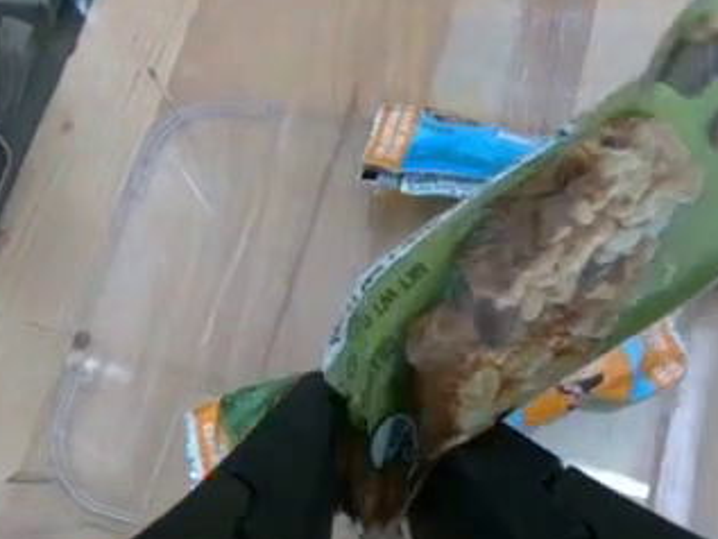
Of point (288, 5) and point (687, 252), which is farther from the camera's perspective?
point (288, 5)

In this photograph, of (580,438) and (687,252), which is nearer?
(687,252)

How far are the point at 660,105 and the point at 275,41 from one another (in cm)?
21.8

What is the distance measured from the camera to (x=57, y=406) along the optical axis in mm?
223

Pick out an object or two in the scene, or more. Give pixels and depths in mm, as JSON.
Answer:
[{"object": "green-and-orange granola bar", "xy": [633, 204], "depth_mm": 80}]

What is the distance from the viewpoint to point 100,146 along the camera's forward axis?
0.834ft

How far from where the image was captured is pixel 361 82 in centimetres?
26.7

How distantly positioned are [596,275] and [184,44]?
0.232 metres

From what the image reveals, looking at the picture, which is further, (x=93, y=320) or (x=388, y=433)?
(x=93, y=320)

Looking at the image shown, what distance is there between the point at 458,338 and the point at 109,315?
173 millimetres

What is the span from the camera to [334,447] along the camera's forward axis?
8.4cm

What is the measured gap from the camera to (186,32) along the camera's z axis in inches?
10.93

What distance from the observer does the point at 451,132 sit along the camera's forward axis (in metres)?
0.221

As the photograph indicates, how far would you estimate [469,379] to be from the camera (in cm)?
8.4

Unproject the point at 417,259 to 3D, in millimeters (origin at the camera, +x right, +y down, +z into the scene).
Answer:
(7, -1, 89)

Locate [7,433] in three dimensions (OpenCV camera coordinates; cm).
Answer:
(-11.1, 5.2, 22.1)

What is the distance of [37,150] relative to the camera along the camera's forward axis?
0.254m

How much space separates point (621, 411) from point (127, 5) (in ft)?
0.757
